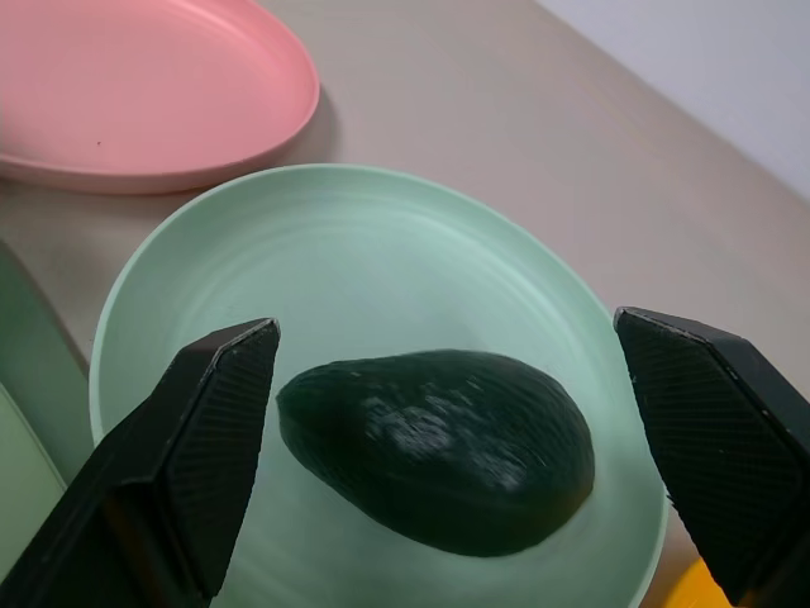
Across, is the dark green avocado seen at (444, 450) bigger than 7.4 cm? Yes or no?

No.

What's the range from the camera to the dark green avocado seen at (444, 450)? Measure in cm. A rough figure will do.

12 cm.

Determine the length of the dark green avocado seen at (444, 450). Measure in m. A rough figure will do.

About 0.08 m.

